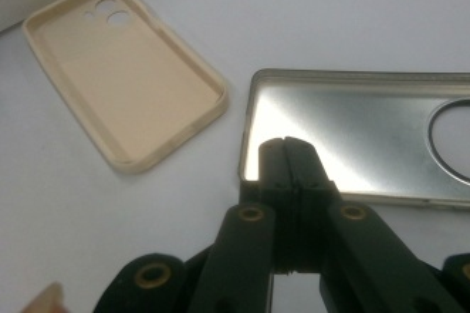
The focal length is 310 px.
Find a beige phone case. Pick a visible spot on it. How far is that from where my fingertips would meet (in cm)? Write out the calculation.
Where the fingertips would meet: pixel (279, 160), depth ≈ 11.2 cm
Beige phone case: pixel (144, 91), depth ≈ 20.4 cm
Ahead = object depth - fingertip depth = 20.4 - 11.2 = 9.2 cm
Right of the fingertips ≈ -8.2 cm
Down from the fingertips ≈ -4.0 cm
Distance = √(ahead² + right² + down²) = √(9.2² + (-8.2)² + (-4.0)²) = 13.0 cm
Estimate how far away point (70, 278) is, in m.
0.155
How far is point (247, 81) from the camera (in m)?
0.202
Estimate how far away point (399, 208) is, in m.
0.157
